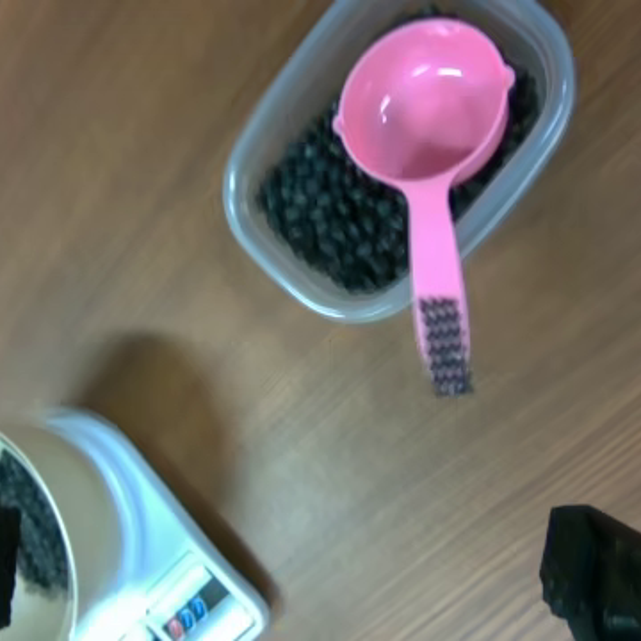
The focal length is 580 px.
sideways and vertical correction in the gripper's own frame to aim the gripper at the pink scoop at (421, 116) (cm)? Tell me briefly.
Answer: Shift 6.4 centimeters right and 4.6 centimeters up.
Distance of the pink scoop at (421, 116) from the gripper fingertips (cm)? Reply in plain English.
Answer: Distance from the fingertips to the pink scoop at (421, 116): 22.9 centimeters.
